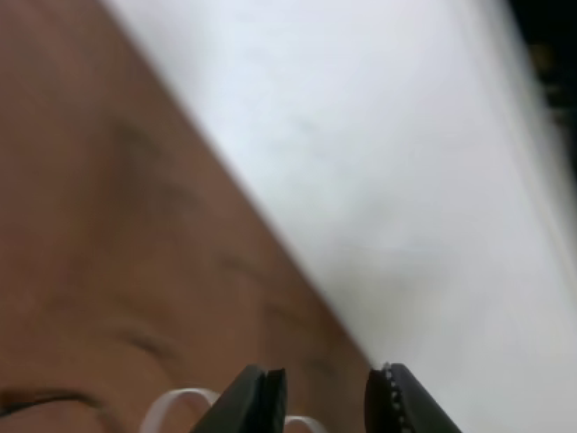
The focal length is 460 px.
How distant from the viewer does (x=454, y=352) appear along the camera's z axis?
0.674 m

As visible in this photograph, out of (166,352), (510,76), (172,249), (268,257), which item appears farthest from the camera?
(268,257)

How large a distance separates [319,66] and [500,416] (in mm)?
642

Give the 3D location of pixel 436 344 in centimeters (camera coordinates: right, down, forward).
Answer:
(23.0, 19.8, 68.0)

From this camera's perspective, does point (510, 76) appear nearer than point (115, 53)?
Yes

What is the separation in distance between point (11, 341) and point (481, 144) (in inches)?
18.93

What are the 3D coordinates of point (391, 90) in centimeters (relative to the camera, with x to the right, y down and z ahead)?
(10.9, -13.2, 46.9)

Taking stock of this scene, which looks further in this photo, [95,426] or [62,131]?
[62,131]

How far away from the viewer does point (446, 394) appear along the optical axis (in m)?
0.748

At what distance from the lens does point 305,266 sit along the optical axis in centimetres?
69.9

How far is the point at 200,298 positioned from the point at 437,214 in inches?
11.98

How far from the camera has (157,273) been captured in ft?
1.720

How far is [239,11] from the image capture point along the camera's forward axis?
0.492m

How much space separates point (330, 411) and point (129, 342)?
338 millimetres

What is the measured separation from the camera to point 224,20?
19.91 inches

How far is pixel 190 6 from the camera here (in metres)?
0.513

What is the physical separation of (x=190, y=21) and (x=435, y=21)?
0.892 feet

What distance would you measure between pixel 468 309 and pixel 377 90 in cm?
33.3

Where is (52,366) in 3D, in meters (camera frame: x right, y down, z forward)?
(-0.214, 0.137, 0.427)

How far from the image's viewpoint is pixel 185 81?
0.582 meters

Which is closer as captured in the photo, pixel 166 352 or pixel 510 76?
pixel 510 76

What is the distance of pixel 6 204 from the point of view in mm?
433

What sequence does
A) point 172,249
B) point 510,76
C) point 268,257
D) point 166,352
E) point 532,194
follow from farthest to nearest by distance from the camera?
point 268,257, point 172,249, point 166,352, point 532,194, point 510,76
